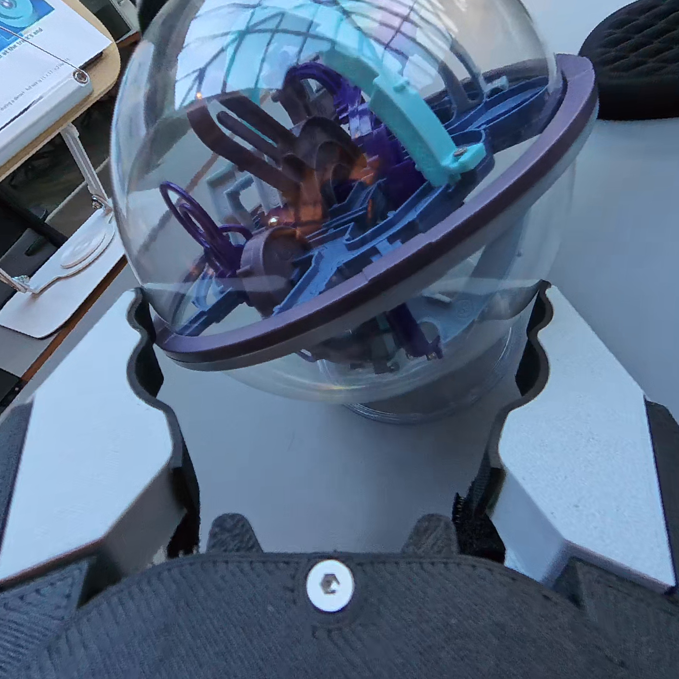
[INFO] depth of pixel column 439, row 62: 0.090 m
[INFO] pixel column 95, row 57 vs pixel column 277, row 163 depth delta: 0.275 m
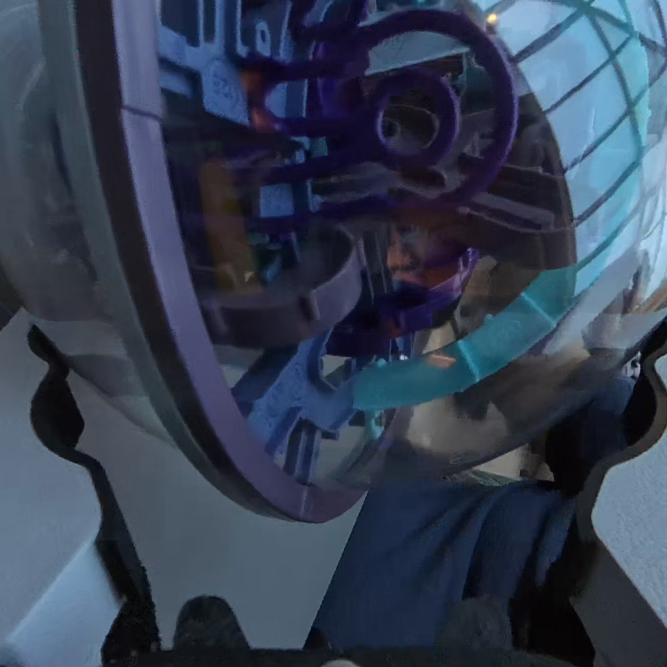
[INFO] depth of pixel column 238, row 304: 0.076 m
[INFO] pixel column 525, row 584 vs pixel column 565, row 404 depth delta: 0.246 m
